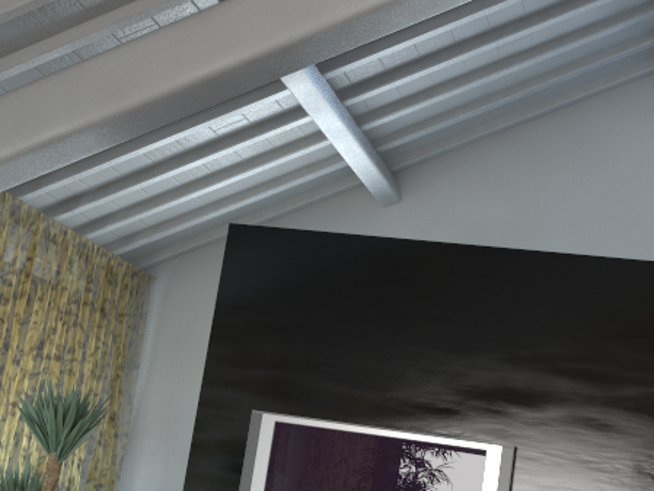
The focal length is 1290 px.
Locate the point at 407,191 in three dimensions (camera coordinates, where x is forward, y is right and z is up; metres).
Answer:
(8.48, 0.52, 0.35)

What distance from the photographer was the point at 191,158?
7.40m

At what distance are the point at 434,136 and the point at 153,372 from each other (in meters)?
2.43

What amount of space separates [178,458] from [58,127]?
3520 millimetres

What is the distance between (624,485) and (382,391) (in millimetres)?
1247

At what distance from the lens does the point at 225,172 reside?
7.79 meters

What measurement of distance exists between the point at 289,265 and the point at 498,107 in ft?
6.98

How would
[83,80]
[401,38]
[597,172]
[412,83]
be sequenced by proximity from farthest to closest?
[597,172], [412,83], [401,38], [83,80]

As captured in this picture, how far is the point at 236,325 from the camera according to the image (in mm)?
6759

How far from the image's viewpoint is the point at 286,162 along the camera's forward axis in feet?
26.2

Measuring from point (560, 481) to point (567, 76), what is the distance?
2.77 m

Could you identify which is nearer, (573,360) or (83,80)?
(83,80)

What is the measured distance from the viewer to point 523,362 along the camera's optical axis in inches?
249

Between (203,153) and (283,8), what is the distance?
2.17 meters

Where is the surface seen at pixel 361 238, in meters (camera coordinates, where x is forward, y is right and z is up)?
(6.70, 0.18, 0.04)

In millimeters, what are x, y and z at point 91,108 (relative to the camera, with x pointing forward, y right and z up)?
(5449, -1000, 580)

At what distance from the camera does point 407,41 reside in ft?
22.2

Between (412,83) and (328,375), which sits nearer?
(328,375)

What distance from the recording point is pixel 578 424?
20.3 ft

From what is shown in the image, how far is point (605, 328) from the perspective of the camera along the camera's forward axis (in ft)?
20.6

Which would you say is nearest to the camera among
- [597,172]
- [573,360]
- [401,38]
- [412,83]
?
[573,360]

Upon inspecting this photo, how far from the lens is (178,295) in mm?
8717
